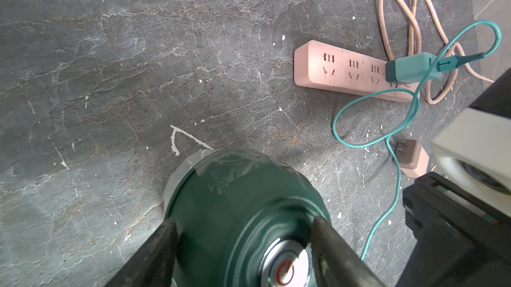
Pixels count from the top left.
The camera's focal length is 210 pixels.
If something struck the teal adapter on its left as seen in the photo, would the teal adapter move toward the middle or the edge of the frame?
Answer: the edge
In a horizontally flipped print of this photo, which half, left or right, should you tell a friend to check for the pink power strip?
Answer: left
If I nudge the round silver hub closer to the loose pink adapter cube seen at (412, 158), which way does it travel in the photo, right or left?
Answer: right
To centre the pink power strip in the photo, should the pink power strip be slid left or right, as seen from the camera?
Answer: left
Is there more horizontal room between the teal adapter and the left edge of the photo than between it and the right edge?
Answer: yes
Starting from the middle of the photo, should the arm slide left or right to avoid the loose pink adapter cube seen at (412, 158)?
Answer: left
